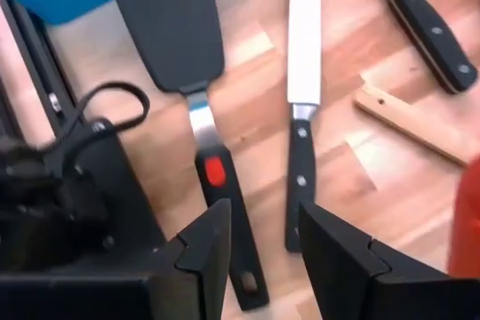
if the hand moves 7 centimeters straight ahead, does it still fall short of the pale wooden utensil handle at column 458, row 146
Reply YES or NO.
YES
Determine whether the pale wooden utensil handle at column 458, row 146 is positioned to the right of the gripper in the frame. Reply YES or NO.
YES
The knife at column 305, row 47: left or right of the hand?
right
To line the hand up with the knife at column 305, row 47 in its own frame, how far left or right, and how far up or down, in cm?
4.5 centimeters to the right, then 6.4 centimeters up
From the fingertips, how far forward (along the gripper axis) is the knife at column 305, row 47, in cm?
around 15.9 centimeters
